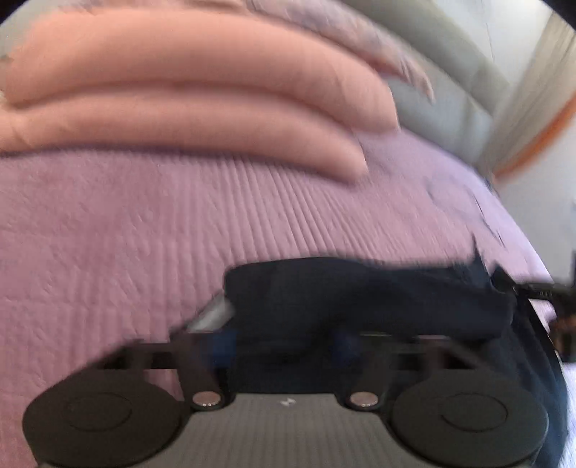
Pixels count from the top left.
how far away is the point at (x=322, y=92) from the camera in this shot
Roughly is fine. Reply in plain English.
The camera is 12 inches from the point at (x=322, y=92).
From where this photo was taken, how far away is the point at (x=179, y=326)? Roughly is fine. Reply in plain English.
It's about 6 inches away.
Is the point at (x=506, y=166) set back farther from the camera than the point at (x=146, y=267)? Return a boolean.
True
